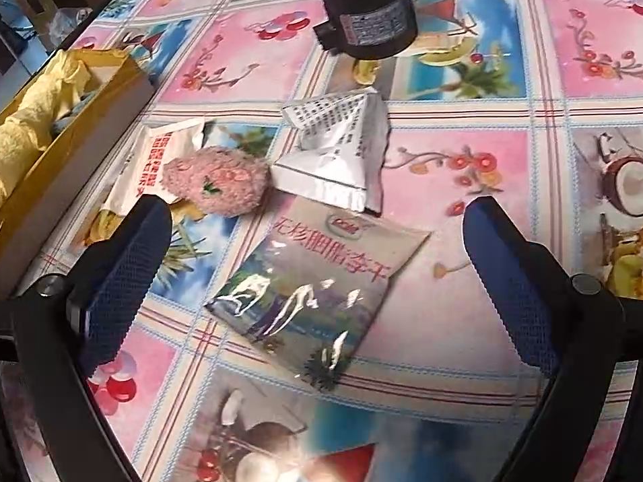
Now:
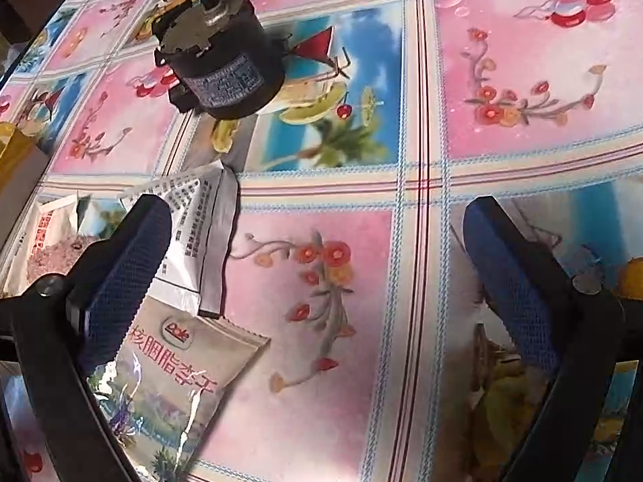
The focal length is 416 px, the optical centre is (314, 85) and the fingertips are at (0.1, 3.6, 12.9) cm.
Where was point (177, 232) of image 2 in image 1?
[347, 136]
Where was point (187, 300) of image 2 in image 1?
[354, 198]
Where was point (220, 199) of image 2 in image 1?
[377, 116]
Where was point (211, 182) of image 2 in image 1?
[371, 101]
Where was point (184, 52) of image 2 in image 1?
out of view
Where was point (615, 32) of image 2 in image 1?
out of view
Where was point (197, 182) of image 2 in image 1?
[363, 96]
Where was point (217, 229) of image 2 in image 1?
[376, 140]
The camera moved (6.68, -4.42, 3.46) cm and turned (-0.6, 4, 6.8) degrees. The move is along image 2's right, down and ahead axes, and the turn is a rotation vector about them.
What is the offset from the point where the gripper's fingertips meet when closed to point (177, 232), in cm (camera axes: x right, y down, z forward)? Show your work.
In image 1: (347, 136)
Lens distortion: too large to triangulate
Depth ≈ 17.0 cm
Right of the camera ≈ -6.1 cm
Down from the camera ≈ 6.6 cm
Offset = (right, down, depth) - fingertips = (-6.1, 6.6, 17.0) - (0.1, 3.6, 12.9) = (-6.2, 3.0, 4.1) cm
Between the fingers? no
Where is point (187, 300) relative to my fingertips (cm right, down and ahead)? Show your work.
In image 1: (354, 198)
Lens distortion: too large to triangulate
Depth ≈ 15.7 cm
Right of the camera ≈ -5.5 cm
Down from the camera ≈ 9.4 cm
Offset = (right, down, depth) - fingertips = (-5.5, 9.4, 15.7) - (0.1, 3.6, 12.9) = (-5.6, 5.8, 2.8) cm
Between the fingers? no
